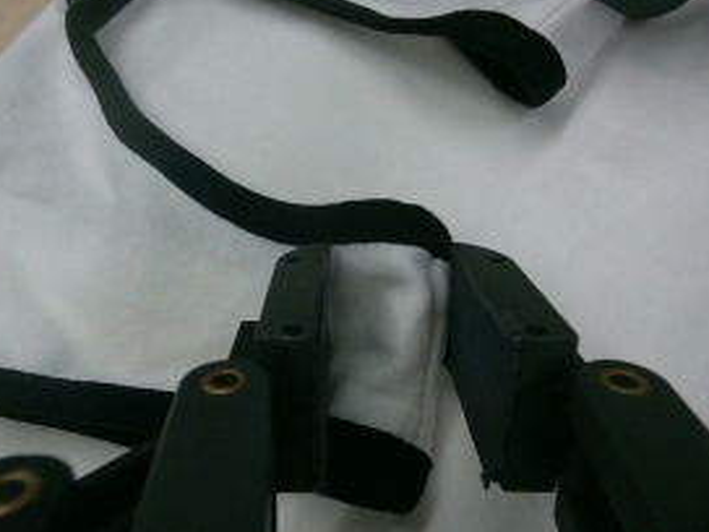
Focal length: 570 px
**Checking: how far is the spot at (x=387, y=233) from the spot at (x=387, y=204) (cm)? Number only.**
1.9

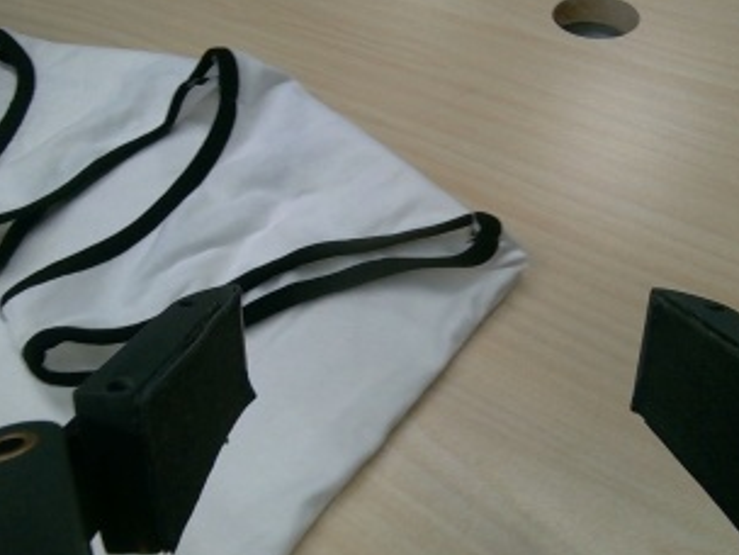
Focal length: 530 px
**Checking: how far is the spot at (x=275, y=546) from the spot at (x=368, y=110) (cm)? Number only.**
20.8

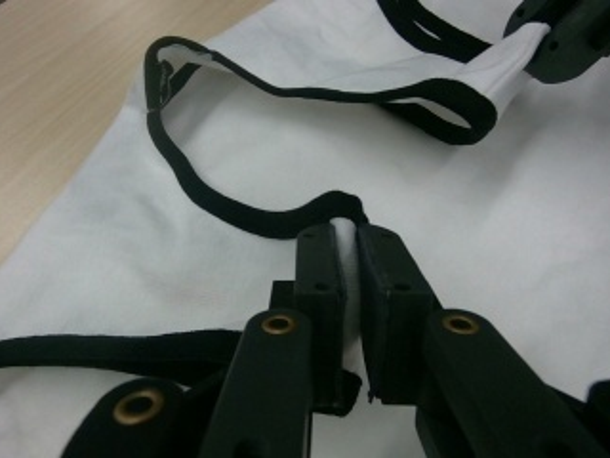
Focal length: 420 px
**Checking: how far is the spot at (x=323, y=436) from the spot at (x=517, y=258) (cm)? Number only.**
8.6

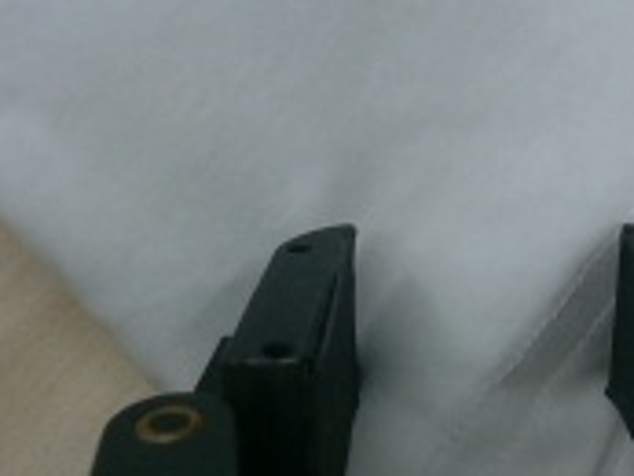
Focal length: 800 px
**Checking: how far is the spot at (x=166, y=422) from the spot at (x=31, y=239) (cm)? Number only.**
5.3

